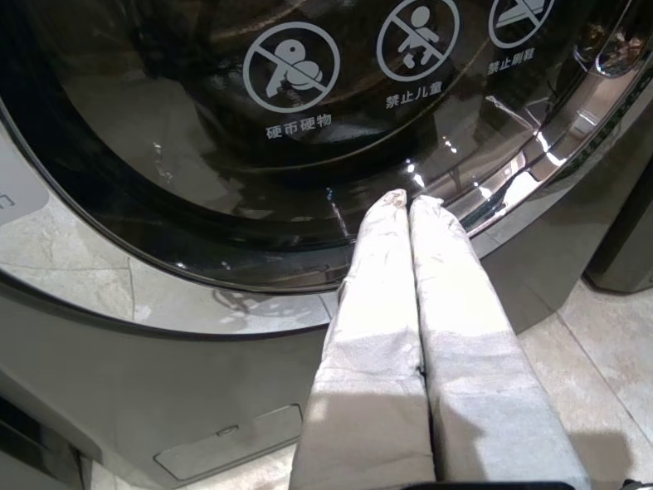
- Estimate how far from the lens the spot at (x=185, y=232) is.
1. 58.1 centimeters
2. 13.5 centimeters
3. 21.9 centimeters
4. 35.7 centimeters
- 4.
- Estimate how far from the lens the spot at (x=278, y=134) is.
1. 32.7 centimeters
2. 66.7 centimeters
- 1.
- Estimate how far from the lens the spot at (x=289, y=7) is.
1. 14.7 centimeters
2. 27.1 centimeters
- 2.
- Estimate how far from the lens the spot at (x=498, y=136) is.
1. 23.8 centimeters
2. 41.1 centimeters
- 2.
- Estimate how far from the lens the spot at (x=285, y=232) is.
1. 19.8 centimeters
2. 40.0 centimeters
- 2.
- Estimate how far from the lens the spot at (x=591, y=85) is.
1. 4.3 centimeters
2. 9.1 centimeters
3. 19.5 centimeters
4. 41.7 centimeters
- 4.
